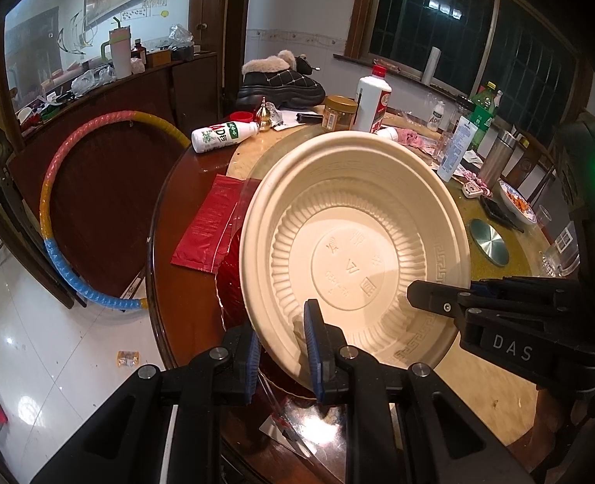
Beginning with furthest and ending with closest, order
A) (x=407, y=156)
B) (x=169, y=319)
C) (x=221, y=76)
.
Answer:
(x=221, y=76), (x=169, y=319), (x=407, y=156)

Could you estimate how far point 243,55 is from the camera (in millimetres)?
1286

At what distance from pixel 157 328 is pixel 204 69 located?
4.814ft

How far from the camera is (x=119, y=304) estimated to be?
0.757 meters

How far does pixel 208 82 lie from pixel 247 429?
1611 mm

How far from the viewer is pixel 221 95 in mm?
1341

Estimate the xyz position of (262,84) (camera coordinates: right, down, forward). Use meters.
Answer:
(-0.085, -0.409, 0.522)

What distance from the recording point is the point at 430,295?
5.23 inches

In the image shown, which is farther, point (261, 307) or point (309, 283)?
point (309, 283)

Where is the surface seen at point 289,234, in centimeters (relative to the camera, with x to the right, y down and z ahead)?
(-0.4, -0.5, 14.2)

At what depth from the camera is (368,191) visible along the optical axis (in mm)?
159

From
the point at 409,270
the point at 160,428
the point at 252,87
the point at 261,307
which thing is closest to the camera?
the point at 160,428

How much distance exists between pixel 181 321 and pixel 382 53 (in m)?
1.937

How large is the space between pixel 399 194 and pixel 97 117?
3.571 feet

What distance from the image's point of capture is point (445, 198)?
0.136 meters

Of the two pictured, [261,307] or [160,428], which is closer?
[160,428]

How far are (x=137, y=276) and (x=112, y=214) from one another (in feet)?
1.281

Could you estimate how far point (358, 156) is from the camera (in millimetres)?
135

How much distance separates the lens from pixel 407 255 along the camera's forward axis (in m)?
0.163

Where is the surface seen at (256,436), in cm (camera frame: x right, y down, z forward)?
(-3.5, 18.1, 16.6)

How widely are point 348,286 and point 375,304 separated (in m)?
0.025

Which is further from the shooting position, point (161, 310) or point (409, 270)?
point (161, 310)

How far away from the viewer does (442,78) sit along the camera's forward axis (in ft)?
3.868
